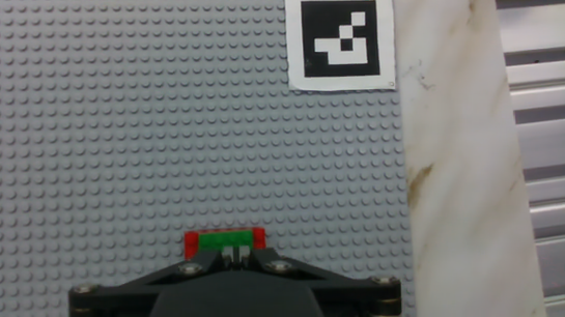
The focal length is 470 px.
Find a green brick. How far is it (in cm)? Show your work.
Pixel: (214, 240)
Endpoints: (199, 242), (252, 238)
Apparent span = sqrt((252 - 199)^2 + (242 - 238)^2) = 53 px
Physical span: about 3.1 cm
Distance from the camera = focal length * physical span / apparent span = 470 * 3.1 / 53 = 27.5 cm
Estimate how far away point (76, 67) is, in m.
0.28
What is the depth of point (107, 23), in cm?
29.1
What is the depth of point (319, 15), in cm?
30.4
